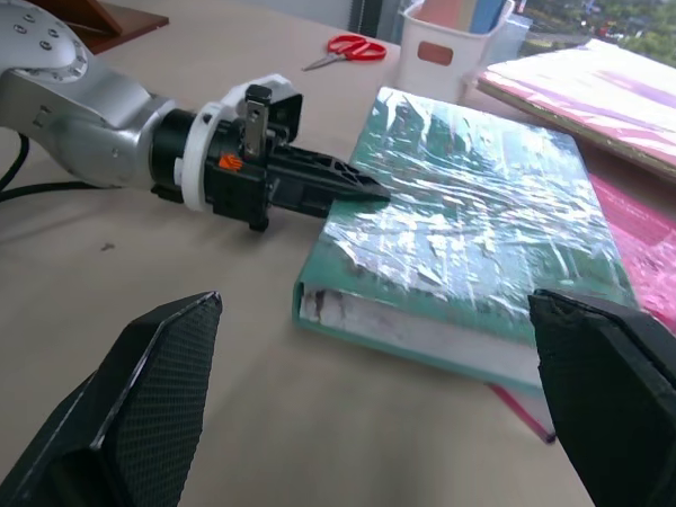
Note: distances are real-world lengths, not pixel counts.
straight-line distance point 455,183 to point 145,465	9.3 in
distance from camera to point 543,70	18.7 in
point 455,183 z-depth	10.5 in
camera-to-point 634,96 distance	17.6 in
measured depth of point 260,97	8.9 in
